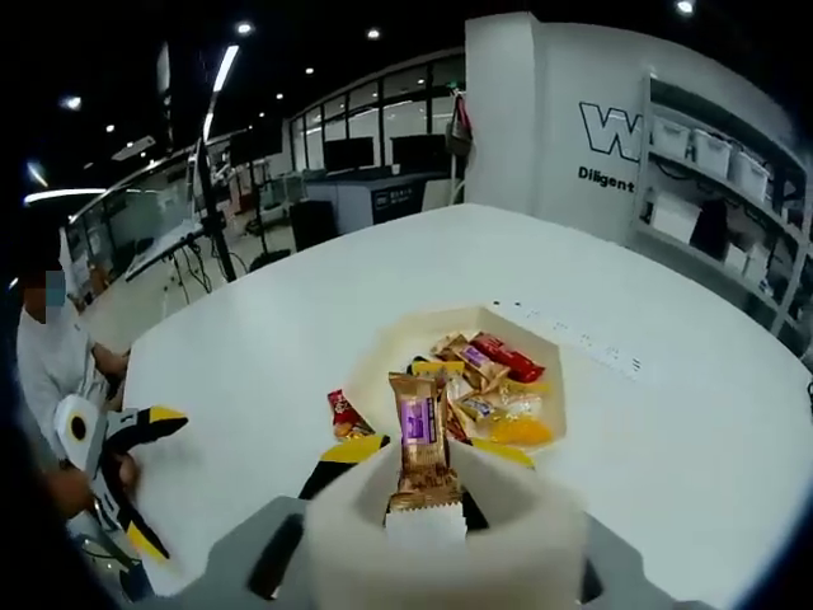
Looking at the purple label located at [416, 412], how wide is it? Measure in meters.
0.017 metres

